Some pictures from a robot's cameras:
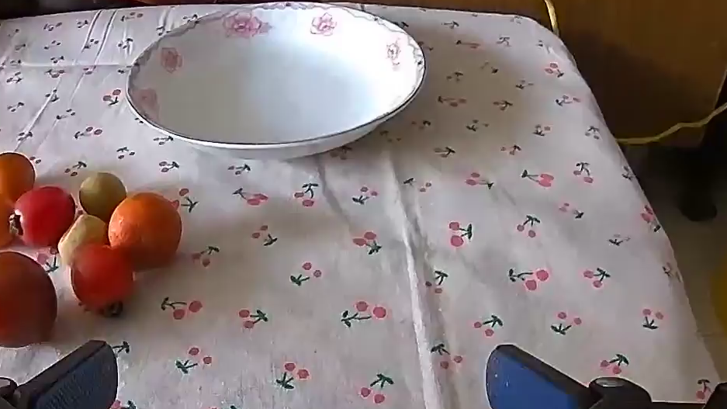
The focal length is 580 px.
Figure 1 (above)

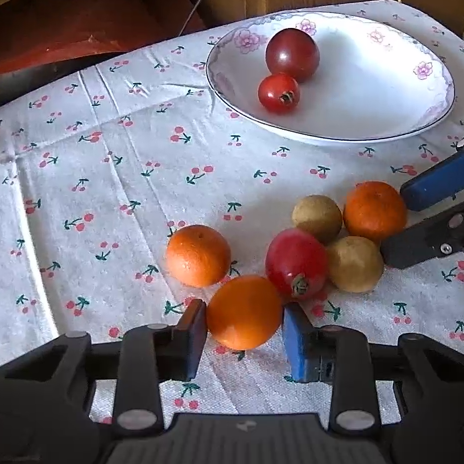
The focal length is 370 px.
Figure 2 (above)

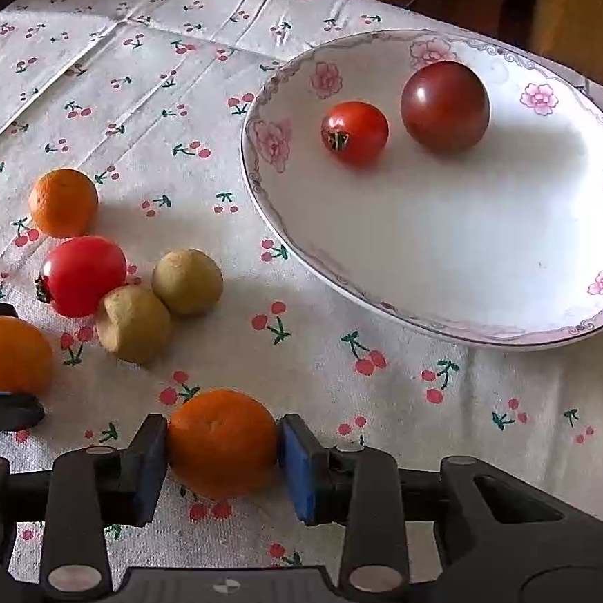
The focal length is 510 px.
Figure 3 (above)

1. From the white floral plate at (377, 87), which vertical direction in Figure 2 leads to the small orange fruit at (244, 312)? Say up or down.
down
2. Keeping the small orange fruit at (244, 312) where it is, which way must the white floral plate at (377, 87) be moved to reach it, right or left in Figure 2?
left
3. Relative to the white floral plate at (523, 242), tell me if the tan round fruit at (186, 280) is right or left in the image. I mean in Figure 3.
left
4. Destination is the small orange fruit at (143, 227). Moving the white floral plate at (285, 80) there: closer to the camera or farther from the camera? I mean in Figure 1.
closer
